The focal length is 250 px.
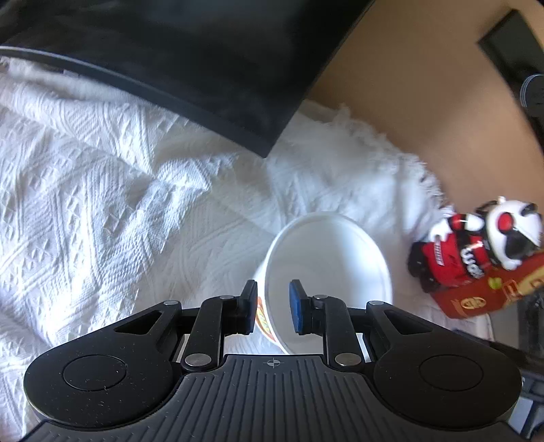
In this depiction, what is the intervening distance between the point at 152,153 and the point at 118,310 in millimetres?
136

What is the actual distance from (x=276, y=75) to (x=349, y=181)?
7.19 inches

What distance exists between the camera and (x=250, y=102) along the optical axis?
0.19m

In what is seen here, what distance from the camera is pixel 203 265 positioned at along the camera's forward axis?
225 mm

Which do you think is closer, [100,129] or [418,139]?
[100,129]

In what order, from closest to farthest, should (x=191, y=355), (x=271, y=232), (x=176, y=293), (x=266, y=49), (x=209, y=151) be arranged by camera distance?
(x=191, y=355) < (x=266, y=49) < (x=176, y=293) < (x=209, y=151) < (x=271, y=232)

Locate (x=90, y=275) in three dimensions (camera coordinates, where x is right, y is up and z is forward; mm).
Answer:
(-146, -42, 162)

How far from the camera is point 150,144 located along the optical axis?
0.647 feet

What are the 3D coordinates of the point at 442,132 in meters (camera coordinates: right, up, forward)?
(0.230, 0.123, 0.271)

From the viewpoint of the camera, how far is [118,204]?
7.27 inches

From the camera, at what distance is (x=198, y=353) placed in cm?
6.1

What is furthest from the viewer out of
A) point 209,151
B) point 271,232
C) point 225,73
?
point 271,232

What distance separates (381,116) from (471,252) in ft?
0.74

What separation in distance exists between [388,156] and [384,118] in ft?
0.17

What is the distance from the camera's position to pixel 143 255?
0.592 feet

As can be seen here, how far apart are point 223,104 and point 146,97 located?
0.08 m

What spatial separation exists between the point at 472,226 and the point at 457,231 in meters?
0.03

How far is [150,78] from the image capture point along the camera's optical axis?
0.586 ft

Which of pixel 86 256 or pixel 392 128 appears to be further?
pixel 392 128

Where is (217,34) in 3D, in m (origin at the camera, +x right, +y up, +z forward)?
(-0.040, 0.138, 0.145)

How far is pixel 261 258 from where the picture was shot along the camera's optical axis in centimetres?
26.9

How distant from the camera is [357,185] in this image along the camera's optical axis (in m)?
0.31

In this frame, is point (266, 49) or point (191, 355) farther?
point (266, 49)
